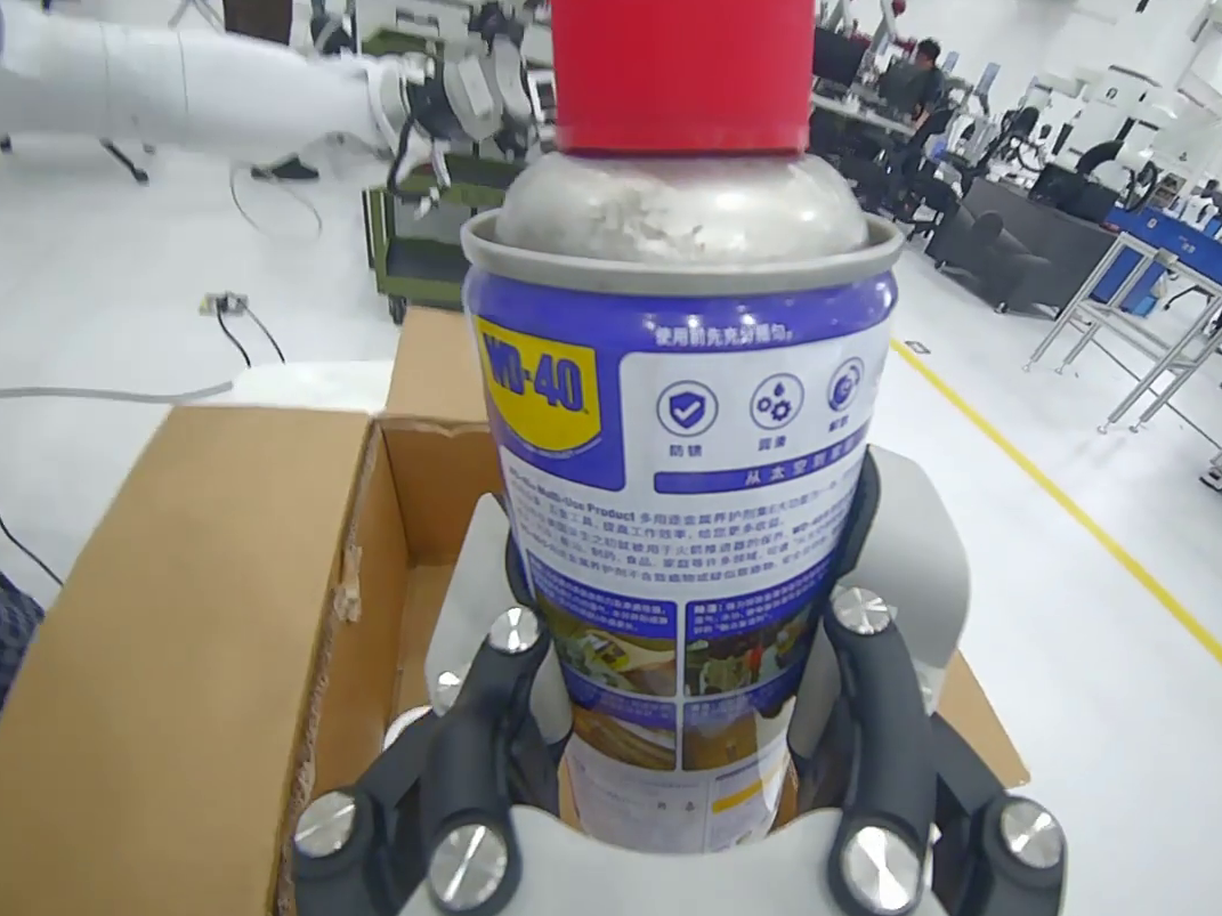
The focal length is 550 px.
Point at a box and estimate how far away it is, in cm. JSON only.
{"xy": [226, 655], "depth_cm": 25.3}
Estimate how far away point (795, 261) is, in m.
0.061
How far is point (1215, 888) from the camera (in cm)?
106.7
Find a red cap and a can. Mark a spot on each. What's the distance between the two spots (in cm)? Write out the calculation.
Red cap: pixel (662, 62), depth ≈ 5.9 cm
Can: pixel (682, 329), depth ≈ 6.0 cm
Difference in the image plane ≈ 3.0 cm
Depth difference = 6.0 - 5.9 = 0.1 cm
Total distance = sqrt(difference in the image plane^2 + depth difference^2) = sqrt(3.0^2 + 0.1^2) = 3.0 cm
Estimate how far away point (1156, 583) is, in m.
1.800
